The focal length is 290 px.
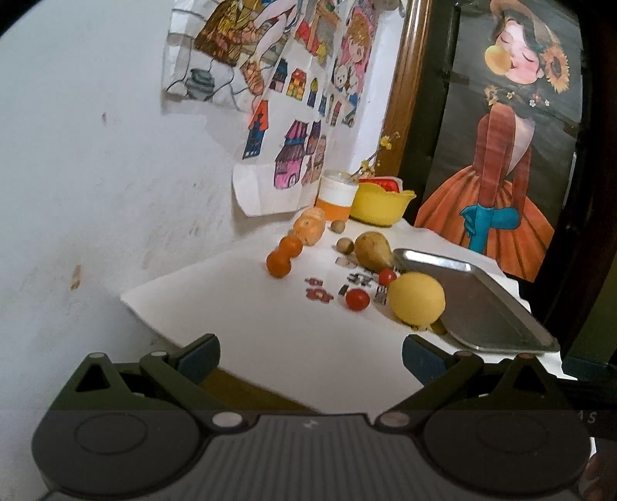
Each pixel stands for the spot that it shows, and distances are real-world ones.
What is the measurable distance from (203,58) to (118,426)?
28.1 cm

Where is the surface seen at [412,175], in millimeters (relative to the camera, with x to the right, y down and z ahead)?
(379, -342, 979)

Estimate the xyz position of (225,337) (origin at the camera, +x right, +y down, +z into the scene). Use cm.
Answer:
(-6.6, 5.4, 20.9)

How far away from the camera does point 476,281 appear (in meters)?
0.483

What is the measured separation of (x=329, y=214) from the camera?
61.2cm

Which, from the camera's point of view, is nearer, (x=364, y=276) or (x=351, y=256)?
(x=364, y=276)

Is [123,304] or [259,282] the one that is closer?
[123,304]

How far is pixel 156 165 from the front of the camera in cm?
21.2

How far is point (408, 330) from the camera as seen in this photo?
0.279m

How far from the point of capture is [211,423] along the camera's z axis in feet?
0.185

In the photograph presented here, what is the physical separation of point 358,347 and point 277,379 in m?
0.085

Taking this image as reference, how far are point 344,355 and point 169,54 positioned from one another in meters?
0.291

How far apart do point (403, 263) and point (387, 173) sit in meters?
0.452

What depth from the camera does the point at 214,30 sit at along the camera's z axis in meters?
0.190

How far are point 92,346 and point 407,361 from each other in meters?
0.249

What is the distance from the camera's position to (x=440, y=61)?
78.7 cm

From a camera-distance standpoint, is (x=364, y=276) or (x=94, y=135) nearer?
(x=94, y=135)

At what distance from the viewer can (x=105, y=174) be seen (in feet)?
0.545

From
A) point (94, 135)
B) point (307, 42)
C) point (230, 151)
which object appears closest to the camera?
point (94, 135)

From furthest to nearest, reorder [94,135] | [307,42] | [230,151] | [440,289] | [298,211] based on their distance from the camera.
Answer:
1. [298,211]
2. [307,42]
3. [230,151]
4. [440,289]
5. [94,135]

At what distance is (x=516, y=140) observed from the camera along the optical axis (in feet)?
2.610

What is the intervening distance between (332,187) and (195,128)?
1.262ft

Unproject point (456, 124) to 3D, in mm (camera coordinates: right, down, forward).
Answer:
(537, -527, 858)
